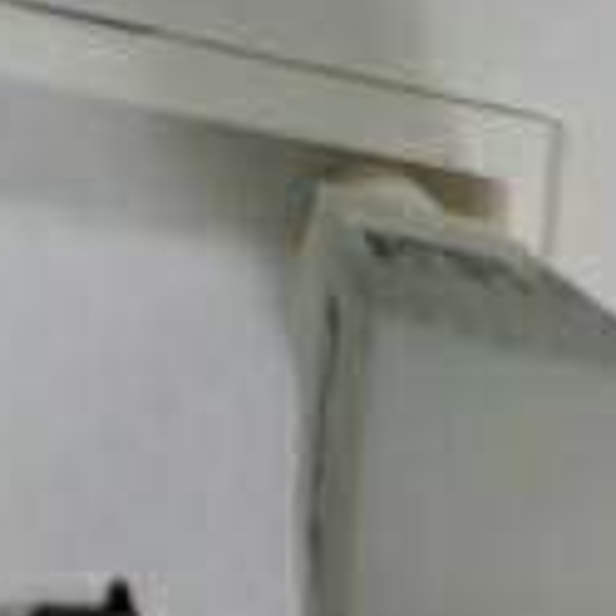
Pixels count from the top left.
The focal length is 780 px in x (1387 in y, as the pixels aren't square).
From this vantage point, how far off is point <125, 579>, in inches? 6.5 in, roughly.
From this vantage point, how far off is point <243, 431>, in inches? 6.4 in, roughly.
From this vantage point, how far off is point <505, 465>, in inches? 2.7 in, roughly.
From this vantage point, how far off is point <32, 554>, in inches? 6.4 in, roughly.
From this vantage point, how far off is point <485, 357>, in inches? 2.7 in, roughly.
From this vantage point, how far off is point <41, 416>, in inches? 6.3 in, roughly.
